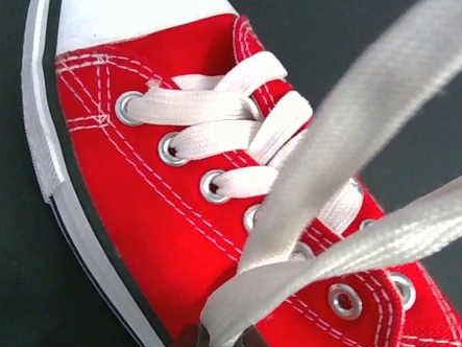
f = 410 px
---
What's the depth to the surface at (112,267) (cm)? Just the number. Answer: 10.7
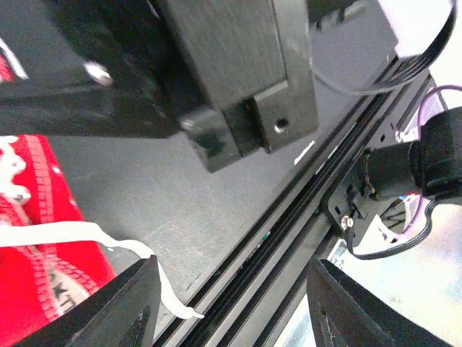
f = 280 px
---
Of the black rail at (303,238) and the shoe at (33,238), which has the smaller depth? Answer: shoe
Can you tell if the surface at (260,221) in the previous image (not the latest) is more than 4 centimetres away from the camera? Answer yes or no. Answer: Yes.
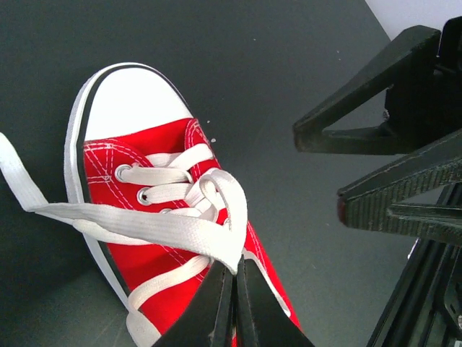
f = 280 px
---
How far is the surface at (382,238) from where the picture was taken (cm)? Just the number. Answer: 31.6
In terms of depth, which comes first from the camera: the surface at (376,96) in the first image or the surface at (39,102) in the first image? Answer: surface at (376,96) in the first image
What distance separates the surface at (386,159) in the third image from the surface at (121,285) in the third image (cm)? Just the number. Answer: 36.4
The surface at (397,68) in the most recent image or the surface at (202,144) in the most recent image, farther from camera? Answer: surface at (202,144) in the most recent image
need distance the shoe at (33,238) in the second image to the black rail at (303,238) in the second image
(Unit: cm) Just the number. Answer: 23.9
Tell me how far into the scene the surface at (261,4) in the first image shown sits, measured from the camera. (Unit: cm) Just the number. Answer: 22.6
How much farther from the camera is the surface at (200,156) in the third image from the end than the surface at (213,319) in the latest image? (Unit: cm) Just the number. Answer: 6.1
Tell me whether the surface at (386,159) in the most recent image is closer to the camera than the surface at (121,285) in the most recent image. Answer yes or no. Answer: No.
